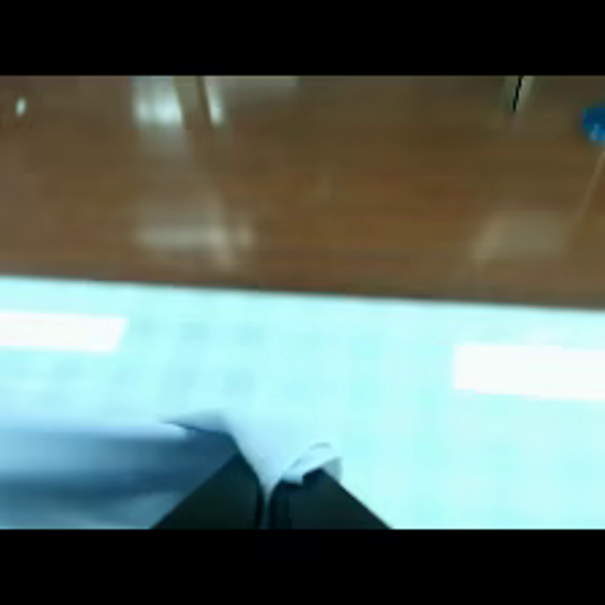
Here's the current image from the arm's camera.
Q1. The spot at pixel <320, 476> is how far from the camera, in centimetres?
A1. I'd estimate 16 centimetres.

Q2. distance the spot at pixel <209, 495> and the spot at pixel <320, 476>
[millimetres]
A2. Estimated: 29 millimetres.

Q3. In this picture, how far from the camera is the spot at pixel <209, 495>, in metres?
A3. 0.15 metres from the camera.

